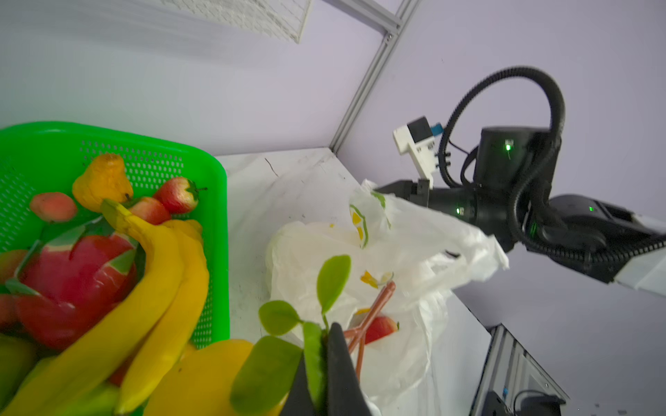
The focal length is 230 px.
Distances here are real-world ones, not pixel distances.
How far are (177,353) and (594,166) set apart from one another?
74.8 centimetres

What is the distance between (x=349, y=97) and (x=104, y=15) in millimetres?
587

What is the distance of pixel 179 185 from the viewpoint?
39.0 cm

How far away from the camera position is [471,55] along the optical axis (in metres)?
0.56

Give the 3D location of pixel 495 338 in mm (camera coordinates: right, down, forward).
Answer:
(436, 323, 604)

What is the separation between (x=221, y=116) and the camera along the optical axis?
52.7cm

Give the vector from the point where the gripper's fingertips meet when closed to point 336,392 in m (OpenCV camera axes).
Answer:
(0.003, -0.004, -0.032)

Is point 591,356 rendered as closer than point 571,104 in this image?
No

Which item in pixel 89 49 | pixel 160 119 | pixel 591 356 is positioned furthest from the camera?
pixel 591 356

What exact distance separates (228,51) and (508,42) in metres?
0.59

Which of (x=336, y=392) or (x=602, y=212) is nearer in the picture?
(x=336, y=392)

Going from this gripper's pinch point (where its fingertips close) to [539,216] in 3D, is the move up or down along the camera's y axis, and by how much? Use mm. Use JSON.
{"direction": "up", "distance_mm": 40}

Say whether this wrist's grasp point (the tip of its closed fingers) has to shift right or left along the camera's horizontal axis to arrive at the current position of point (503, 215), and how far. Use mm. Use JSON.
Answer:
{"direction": "right", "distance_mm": 204}

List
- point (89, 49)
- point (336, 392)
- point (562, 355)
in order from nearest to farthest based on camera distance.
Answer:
point (336, 392)
point (89, 49)
point (562, 355)

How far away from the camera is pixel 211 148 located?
1.864 feet

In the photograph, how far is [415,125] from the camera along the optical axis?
31.6 cm

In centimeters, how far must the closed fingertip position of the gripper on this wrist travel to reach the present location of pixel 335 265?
3.1

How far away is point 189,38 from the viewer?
395 millimetres

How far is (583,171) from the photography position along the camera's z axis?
1.567ft

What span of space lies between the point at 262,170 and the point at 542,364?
0.85 metres

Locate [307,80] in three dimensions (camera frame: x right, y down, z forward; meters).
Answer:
(-0.050, -0.301, 0.609)

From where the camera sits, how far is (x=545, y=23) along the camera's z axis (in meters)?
0.47

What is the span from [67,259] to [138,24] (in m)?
0.32

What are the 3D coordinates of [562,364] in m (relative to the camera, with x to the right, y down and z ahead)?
(0.572, 0.363, 0.568)

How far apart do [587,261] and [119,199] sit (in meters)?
0.57

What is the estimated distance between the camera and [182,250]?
0.959 ft
